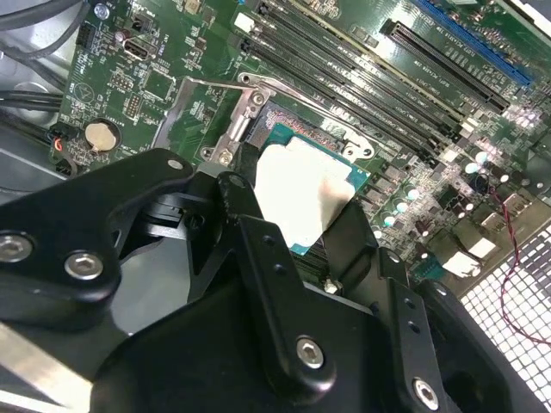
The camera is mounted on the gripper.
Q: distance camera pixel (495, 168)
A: In this image, the depth of pixel (495, 168) is roughly 9.4in.
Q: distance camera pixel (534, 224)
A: In this image, the depth of pixel (534, 224) is roughly 8.9in.
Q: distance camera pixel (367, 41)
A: In this image, the depth of pixel (367, 41) is roughly 7.8in.
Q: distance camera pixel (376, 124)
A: In this image, the depth of pixel (376, 124) is roughly 8.8in.
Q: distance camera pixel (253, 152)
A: In this image, the depth of pixel (253, 152) is roughly 5.4in.
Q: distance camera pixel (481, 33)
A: In this image, the depth of pixel (481, 33) is roughly 7.0in.
